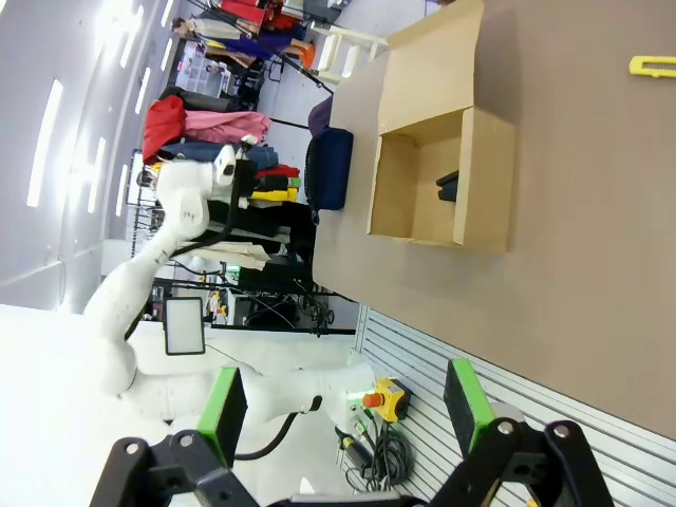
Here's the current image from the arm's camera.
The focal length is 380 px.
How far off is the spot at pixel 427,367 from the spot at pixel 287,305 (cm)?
275.1 cm

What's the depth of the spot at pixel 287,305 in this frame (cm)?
347.7 cm

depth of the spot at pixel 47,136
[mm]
2525 mm

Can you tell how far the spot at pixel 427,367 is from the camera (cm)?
81.1 cm

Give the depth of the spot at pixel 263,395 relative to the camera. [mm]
795 mm

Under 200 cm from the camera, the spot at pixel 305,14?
no

